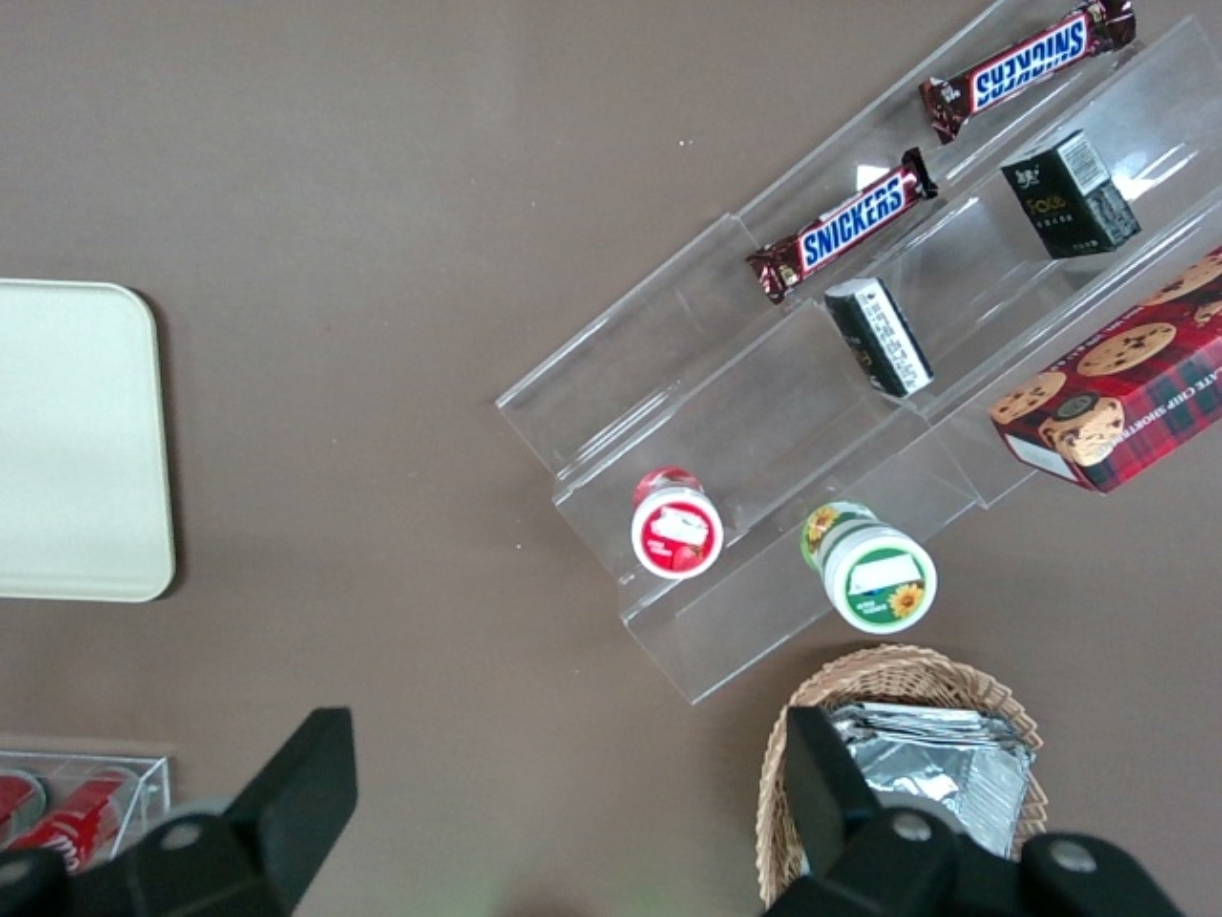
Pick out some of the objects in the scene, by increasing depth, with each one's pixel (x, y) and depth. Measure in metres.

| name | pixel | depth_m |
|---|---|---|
| white tub green label | [886, 587] | 0.372 |
| white tub red label | [676, 533] | 0.406 |
| chocolate bar | [863, 310] | 0.430 |
| chocolate bar | [781, 266] | 0.510 |
| silver foil packet | [974, 765] | 0.579 |
| wicker basket | [896, 673] | 0.621 |

